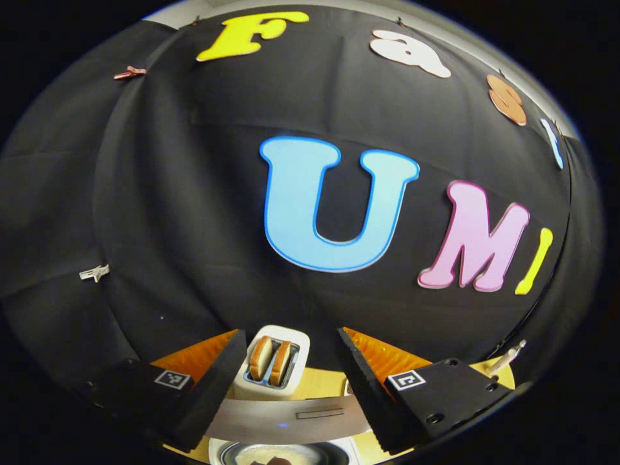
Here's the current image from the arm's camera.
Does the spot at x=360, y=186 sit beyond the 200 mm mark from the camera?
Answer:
yes
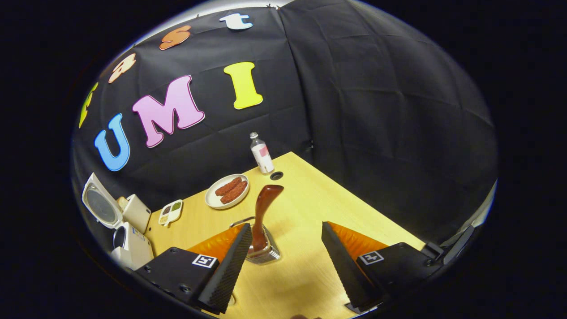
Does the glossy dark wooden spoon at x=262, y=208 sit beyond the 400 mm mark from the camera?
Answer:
no
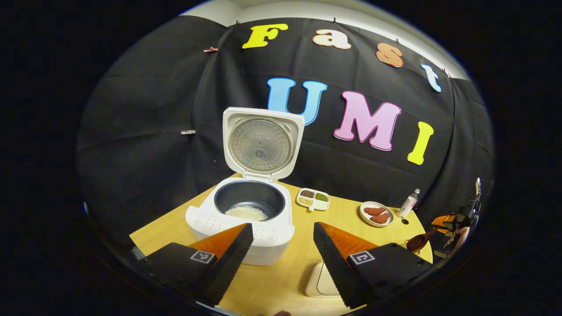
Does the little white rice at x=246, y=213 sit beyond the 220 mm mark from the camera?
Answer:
yes
